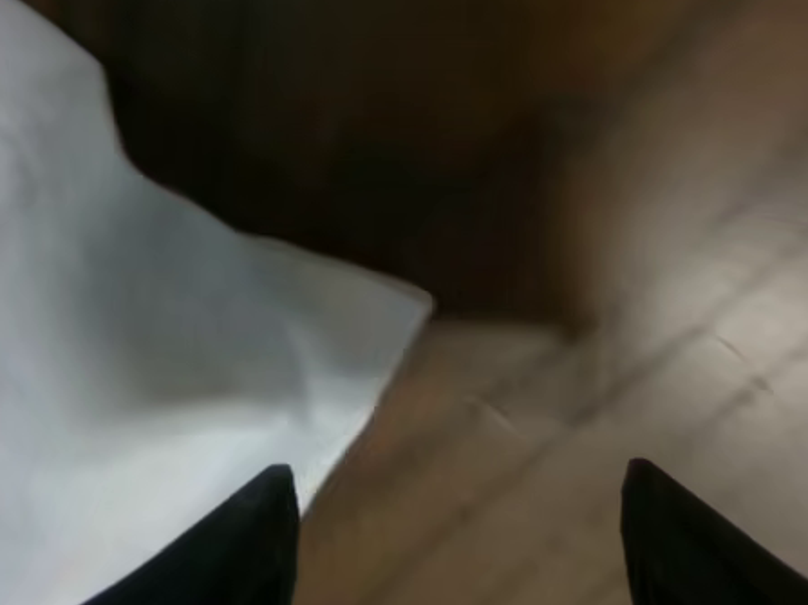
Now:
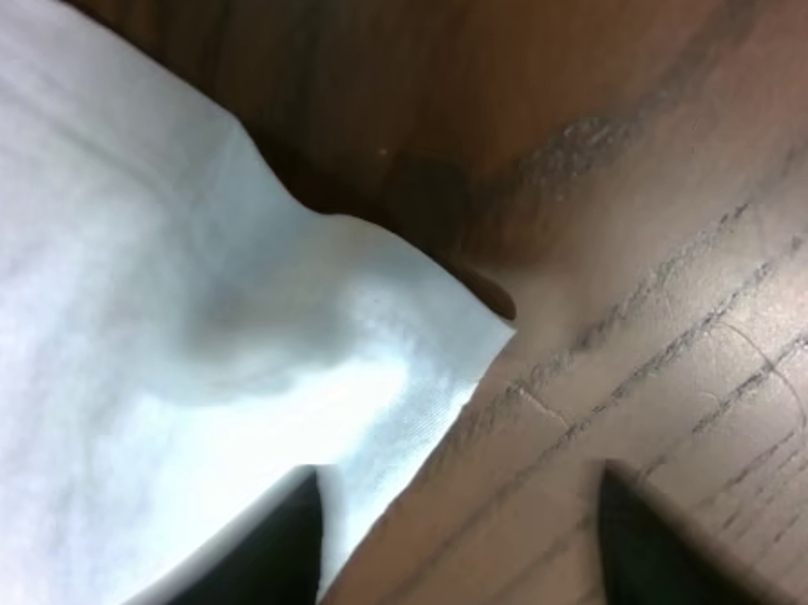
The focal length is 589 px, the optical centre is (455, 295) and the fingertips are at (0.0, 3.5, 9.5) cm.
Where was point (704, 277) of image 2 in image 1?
[692, 286]
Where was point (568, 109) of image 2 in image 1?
[541, 90]
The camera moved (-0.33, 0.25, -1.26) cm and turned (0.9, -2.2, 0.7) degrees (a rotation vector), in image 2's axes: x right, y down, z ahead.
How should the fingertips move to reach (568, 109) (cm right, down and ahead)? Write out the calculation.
Match in image 1: (541, 90)
Lens distortion: small
With the camera's turn undone = (541, 90) rotated by (-0.9, 2.2, -0.7) degrees = (561, 98)
Disparity in y = 98 - 109 = -11 px
Pixels from centre = 98 - 295 = -197 px
Depth = (focal length * move down - pixels from centre * move ahead) / disparity = (589 * 0.25 - (-197) * (-1.26)) / (-11) = (147.25 - 248.22) / (-11) = -100.97 / (-11) = 9.2 cm
Right of the camera = (x - centre x) * depth / focal length = (568 - 455) * 9.2 / 589 = 1.8 cm
Down from the camera = (y - centre y) * depth / focal length = (109 - 295) * 9.2 / 589 = -2.9 cm
Offset = (right, down, depth) - fingertips = (1.8, -2.9, 9.2) - (0.0, 3.5, 9.5) = (1.8, -6.4, -0.3) cm
Would closing now pinch that exact spot? no
